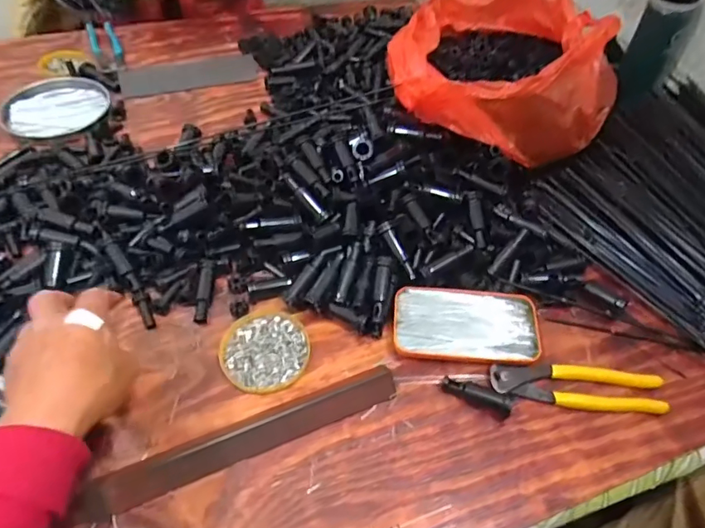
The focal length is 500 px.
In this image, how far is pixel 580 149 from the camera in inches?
23.91

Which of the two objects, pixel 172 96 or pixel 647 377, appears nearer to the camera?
pixel 647 377

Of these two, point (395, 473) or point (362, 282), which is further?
point (362, 282)

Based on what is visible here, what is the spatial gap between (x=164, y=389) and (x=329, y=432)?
15.9 cm

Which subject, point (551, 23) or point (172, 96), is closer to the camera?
point (551, 23)

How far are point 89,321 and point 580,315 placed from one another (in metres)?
0.463

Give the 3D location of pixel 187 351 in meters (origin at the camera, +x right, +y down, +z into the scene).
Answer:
(-0.161, 0.085, 0.492)

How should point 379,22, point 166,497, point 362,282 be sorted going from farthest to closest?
1. point 379,22
2. point 362,282
3. point 166,497

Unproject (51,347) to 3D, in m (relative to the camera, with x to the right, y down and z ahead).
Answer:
(-0.199, 0.056, 0.339)

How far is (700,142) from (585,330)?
0.297 m

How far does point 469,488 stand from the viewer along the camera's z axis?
0.413 metres

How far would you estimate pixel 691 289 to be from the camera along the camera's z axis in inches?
20.56

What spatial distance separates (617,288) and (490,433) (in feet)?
0.756

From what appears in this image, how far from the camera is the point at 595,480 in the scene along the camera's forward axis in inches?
16.44

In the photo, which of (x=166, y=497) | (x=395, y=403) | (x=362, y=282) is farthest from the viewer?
(x=362, y=282)

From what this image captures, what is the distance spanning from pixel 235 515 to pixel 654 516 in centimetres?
63.6

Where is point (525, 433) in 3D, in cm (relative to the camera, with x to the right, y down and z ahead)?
(15.9, 15.6, 44.4)

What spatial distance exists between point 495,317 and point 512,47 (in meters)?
0.417

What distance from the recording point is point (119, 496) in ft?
1.309

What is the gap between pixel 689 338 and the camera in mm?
501

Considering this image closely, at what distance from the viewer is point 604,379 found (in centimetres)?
47.1

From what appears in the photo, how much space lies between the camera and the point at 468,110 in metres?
0.552

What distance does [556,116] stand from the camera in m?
0.539
